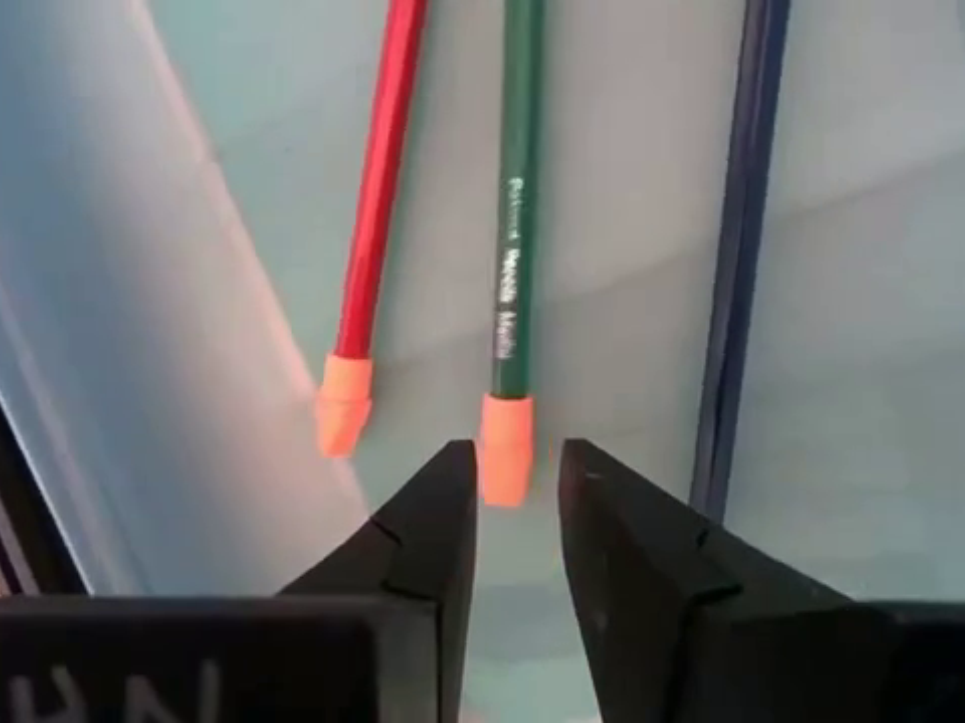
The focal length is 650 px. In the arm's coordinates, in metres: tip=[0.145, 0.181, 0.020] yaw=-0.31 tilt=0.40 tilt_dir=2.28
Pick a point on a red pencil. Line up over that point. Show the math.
Red pencil: pixel (342, 408)
Going straight down, the gripper lands at: (555, 438)
Gap right in the image ≈ -0.047 m
Gap up in the image ≈ 0.005 m
Image right, in the arm's axes = (cos(yaw), sin(yaw)) = (cos(-0.31), sin(-0.31)) = (0.952, -0.305)
Image up, in the arm's axes = (-sin(yaw), cos(yaw)) = (0.305, 0.952)
Move = gap right × image right + gap up × image up = -0.047 × (0.952, -0.305) + 0.005 × (0.305, 0.952) = (-0.043, 0.019) m
Goal = tip + move = (0.145, 0.181) + (-0.043, 0.019) = (0.102, 0.200) m
Length of the move = √((-0.043)² + 0.019²) = 0.047 m
Lined up to begin with (within 0.02 m)? 0.047 ≥ 0.02, so no
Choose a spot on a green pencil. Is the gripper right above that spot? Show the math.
Green pencil: pixel (507, 402)
Going straight down, the gripper lands at: (555, 438)
Gap right in the image ≈ -0.009 m
Gap up in the image ≈ 0.008 m
Image right, in the arm's axes = (cos(yaw), sin(yaw)) = (cos(-0.31), sin(-0.31)) = (0.952, -0.305)
Image up, in the arm's axes = (-sin(yaw), cos(yaw)) = (0.305, 0.952)
Move = gap right × image right + gap up × image up = -0.009 × (0.952, -0.305) + 0.008 × (0.305, 0.952) = (-0.006, 0.010) m
Goal = tip + move = (0.145, 0.181) + (-0.006, 0.010) = (0.139, 0.191) m
Length of the move = √((-0.006)² + 0.010²) = 0.012 m
Lined up (within 0.02 m)? 0.012 < 0.02, so yes
